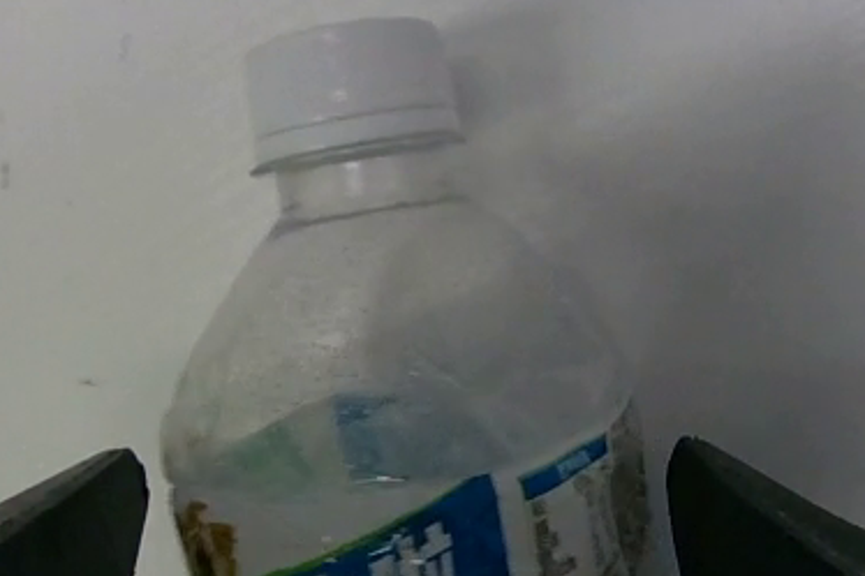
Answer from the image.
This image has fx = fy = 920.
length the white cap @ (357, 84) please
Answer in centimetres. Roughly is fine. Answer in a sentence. The actual length of the white cap @ (357, 84) is close to 3 centimetres.
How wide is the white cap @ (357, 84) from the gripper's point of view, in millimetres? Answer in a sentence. A gripper closing on the white cap @ (357, 84) needs an opening of about 17 millimetres.
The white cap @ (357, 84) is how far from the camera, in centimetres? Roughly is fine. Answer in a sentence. From where the picture was taken, the white cap @ (357, 84) is about 12 centimetres away.
